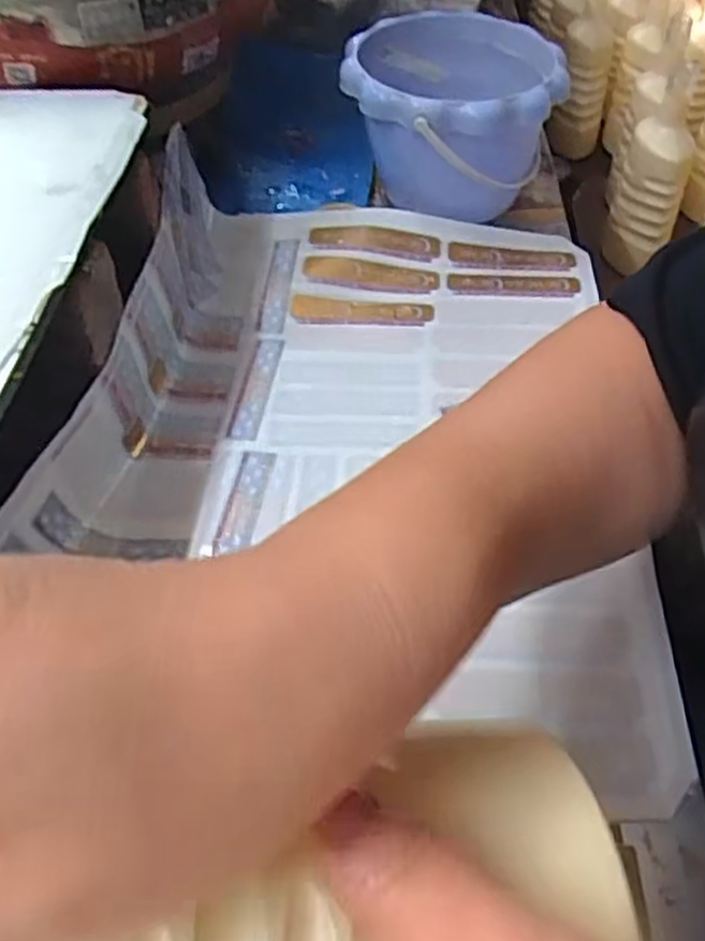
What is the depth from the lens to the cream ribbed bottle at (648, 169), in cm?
100.4
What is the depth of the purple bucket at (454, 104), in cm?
61.6
